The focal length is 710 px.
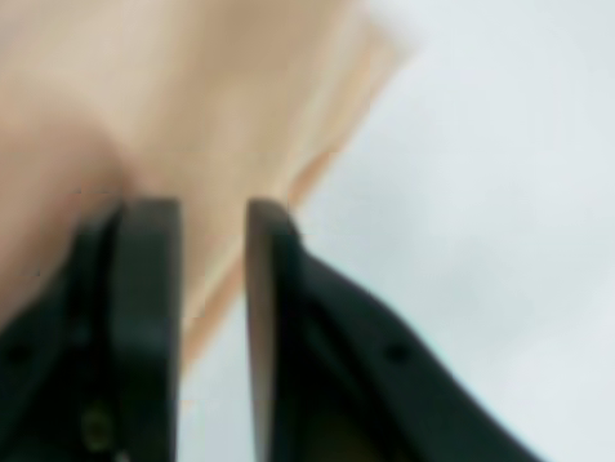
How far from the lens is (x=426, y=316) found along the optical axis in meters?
0.220

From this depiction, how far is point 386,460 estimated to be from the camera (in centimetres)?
7.3

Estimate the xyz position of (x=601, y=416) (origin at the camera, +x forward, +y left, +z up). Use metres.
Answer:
(0.228, -0.089, -0.057)

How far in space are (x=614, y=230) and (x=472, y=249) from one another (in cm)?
4.8

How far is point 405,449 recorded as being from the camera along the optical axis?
6.9 centimetres

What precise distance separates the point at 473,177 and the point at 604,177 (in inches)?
1.72

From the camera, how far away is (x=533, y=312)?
229mm

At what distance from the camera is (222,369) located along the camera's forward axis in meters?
0.195

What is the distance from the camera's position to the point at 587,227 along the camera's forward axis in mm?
238

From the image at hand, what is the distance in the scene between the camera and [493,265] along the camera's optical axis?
22.8cm

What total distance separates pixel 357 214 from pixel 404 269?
2.2cm

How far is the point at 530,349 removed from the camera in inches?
8.91

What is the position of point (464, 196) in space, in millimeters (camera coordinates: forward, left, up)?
(230, -47, 10)

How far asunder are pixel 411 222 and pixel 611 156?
71 mm

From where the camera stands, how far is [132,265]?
9.2cm

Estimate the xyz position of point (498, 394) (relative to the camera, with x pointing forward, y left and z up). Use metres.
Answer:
(0.221, -0.056, -0.050)
